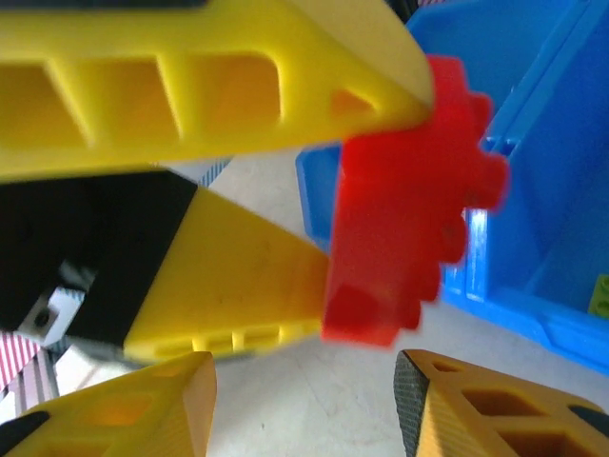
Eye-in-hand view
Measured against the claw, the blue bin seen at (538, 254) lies right.
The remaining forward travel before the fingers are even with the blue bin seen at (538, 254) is 15.2 centimeters.
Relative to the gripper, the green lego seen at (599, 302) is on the right.
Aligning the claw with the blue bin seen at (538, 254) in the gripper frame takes 15.9 centimeters right and 5.4 centimeters down.
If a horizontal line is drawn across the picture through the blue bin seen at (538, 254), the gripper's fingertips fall below it.
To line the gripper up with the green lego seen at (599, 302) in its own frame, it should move 17.4 centimeters right and 6.2 centimeters down.
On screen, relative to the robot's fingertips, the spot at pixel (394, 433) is lower.
